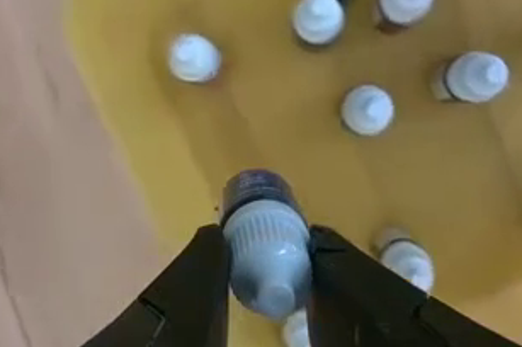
Scanning the image from left to right, is the white cap at pixel 368,109 passed before the small white-capped bottle at pixel 470,80?
Options: no | yes
Answer:
yes
Which edge of the photo, right or left, is the white cap at pixel 368,109 nearer to?
Options: left | right
Answer:
right
If a hook dragged the small white-capped bottle at pixel 470,80 horizontally until it reached the nearer side edge of the picture, would it move left or right?
Options: left | right
Answer:
right
